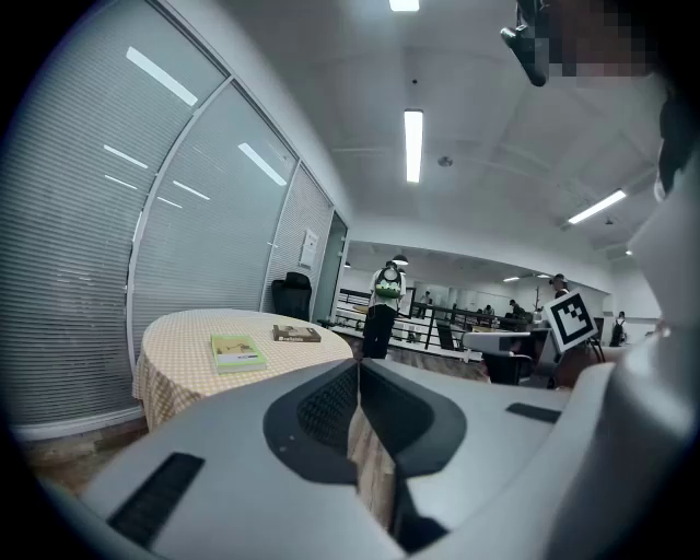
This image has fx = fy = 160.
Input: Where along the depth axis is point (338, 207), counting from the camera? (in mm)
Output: 2758 millimetres
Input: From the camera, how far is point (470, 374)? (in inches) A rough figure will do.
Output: 82 inches
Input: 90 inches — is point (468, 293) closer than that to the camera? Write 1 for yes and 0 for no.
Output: 0
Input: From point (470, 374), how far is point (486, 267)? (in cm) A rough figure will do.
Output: 324 centimetres
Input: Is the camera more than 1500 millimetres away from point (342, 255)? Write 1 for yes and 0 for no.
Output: 1
